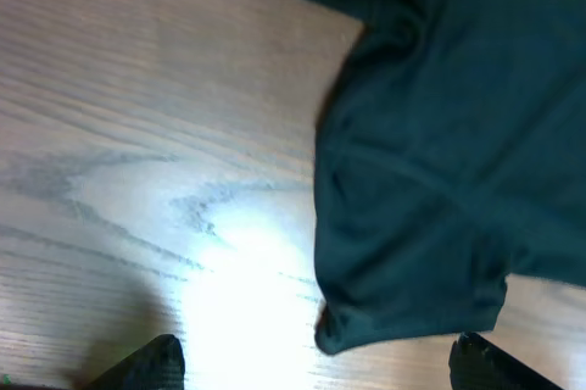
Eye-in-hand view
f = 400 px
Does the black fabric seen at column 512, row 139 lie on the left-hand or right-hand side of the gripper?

right

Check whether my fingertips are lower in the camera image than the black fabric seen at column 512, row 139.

yes

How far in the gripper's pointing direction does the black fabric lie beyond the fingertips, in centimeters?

21.7

